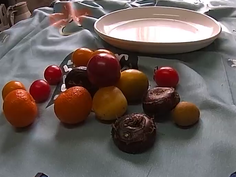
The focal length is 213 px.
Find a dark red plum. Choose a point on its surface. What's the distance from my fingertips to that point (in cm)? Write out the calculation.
Where the fingertips would meet: pixel (142, 172), depth ≈ 12.9 cm
Dark red plum: pixel (104, 69), depth ≈ 22.1 cm
Ahead = object depth - fingertip depth = 22.1 - 12.9 = 9.2 cm
Right of the fingertips ≈ -4.0 cm
Down from the fingertips ≈ -8.4 cm
Distance = sqrt(ahead^2 + right^2 + down^2) = sqrt(9.2^2 + (-4.0)^2 + (-8.4)^2) = 13.1 cm
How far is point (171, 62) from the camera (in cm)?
30.3
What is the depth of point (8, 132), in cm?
22.5
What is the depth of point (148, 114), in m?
0.228
